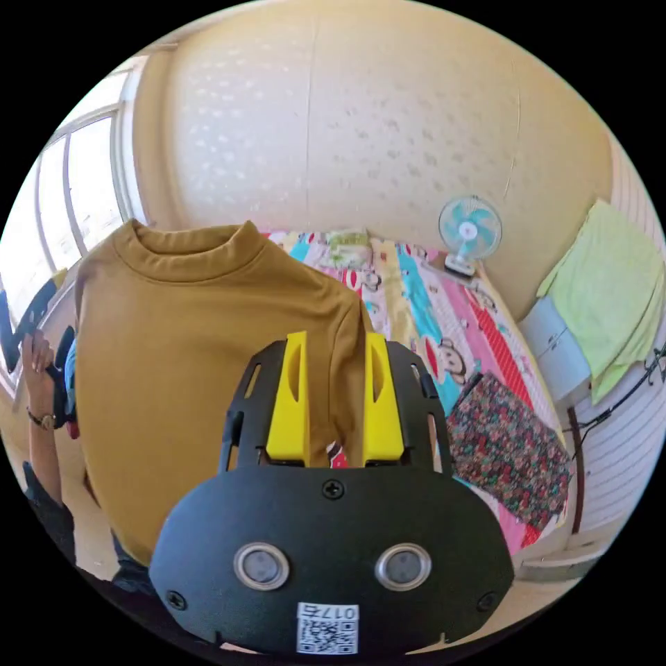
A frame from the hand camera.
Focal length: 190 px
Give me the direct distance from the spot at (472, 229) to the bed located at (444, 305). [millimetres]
551mm
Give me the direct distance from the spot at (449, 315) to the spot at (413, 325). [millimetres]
227mm
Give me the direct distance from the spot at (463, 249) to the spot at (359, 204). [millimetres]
782mm
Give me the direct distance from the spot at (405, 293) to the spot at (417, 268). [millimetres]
328mm
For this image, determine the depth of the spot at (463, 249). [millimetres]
1002mm
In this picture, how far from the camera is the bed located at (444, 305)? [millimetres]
862mm
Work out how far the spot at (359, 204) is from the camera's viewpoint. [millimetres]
1195mm
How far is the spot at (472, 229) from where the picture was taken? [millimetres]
852mm
